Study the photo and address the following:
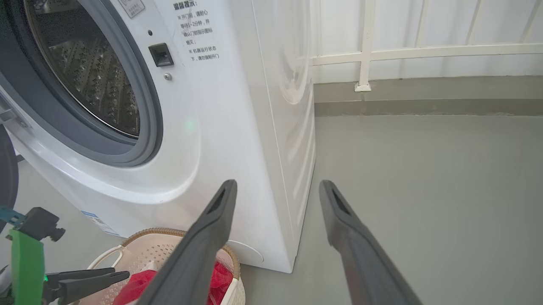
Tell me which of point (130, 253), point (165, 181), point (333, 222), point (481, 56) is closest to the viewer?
point (333, 222)

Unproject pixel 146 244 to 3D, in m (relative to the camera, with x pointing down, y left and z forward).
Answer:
(0.173, 0.287, 0.478)

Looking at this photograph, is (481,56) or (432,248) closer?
(432,248)

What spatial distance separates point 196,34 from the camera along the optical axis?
0.593 feet

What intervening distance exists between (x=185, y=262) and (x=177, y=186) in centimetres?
33.4

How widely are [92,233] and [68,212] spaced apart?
9.12 inches

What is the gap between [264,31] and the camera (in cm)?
22.4

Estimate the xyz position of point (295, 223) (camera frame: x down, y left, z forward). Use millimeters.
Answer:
(116, -53, 454)

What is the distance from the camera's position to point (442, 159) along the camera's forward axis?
0.696 metres

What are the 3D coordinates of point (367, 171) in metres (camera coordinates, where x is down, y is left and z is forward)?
(0.006, -0.329, 0.710)

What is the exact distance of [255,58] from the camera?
0.211m

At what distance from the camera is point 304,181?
0.564 m

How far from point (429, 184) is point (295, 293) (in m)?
0.510

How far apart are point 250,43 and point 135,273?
523mm

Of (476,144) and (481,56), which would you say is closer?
(476,144)

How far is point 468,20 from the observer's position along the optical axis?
2.687 feet

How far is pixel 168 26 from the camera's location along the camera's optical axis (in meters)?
0.181

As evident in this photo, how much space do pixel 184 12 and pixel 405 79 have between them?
4.071 ft

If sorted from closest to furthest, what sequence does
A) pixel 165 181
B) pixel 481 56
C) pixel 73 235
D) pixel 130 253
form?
pixel 165 181, pixel 130 253, pixel 73 235, pixel 481 56

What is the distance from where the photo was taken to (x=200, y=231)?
0.076 metres

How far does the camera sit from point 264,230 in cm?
36.2

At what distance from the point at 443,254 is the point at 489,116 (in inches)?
30.30
